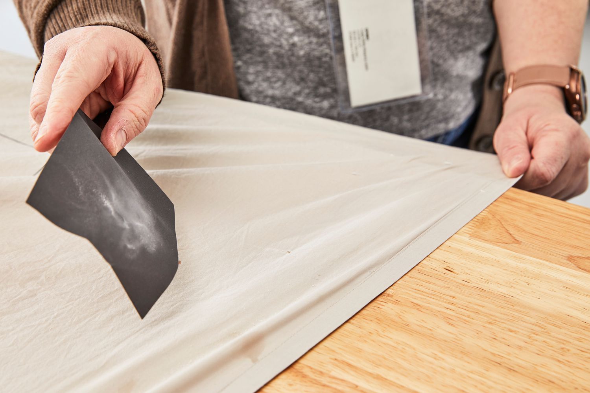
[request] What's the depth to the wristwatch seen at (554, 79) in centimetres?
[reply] 53.4
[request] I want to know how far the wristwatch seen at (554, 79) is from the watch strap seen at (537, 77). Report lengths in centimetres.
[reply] 1.4
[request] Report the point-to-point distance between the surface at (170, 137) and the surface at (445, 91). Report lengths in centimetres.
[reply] 33.4
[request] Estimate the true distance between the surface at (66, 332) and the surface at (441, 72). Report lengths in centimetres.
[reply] 47.5
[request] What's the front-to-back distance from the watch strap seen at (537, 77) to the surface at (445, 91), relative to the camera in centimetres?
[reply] 11.8
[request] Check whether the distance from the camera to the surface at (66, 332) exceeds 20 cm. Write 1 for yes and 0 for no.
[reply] 1
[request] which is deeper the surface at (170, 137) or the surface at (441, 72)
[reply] surface at (441, 72)
